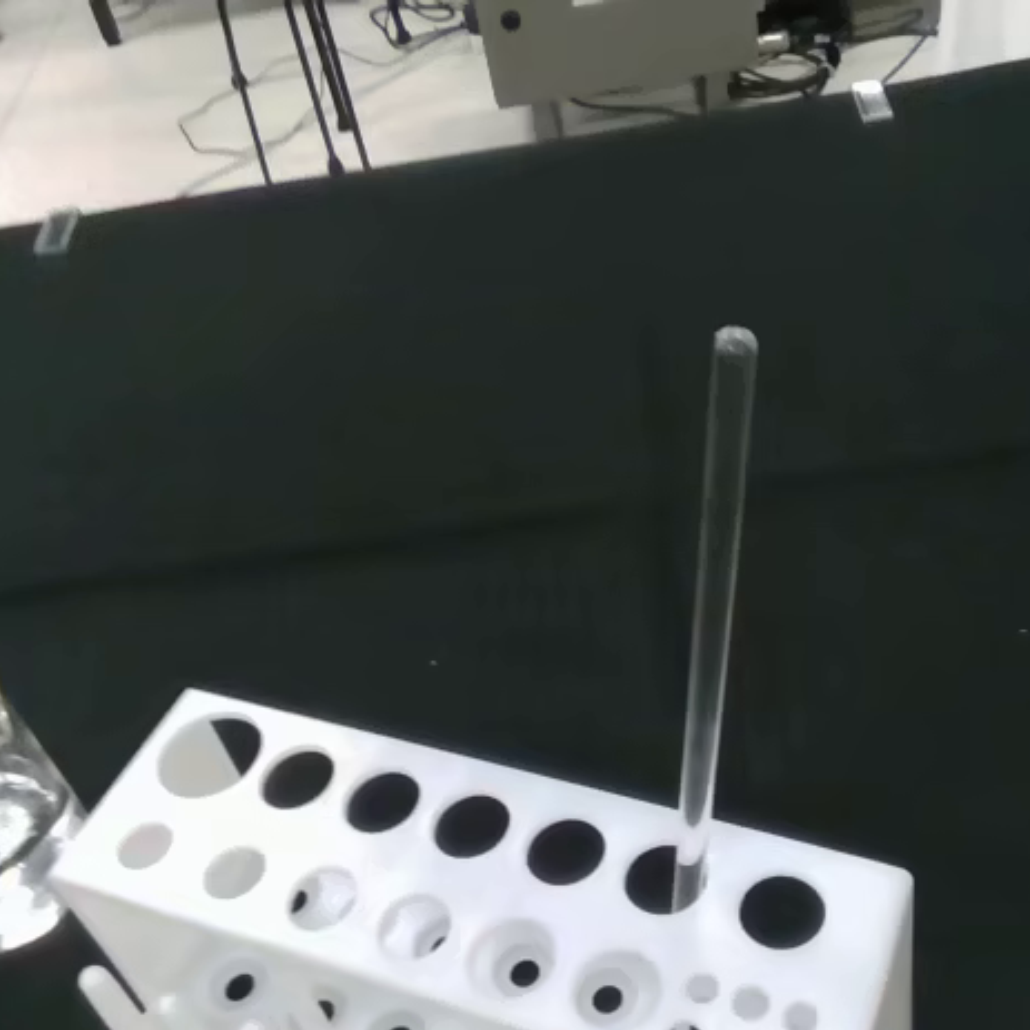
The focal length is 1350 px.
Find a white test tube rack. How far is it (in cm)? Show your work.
Position in the image: (561, 935)
Opposite edges: (54, 878), (910, 878)
Size in the image = 910 - 54 = 856 px
True size ≈ 23.4 cm
Distance from the camera = focal length · true size / size in the image = 1350 · 23.4 / 856 = 36.9 cm
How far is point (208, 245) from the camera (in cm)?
79.9
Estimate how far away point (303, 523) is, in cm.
60.9
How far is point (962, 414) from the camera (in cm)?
60.3
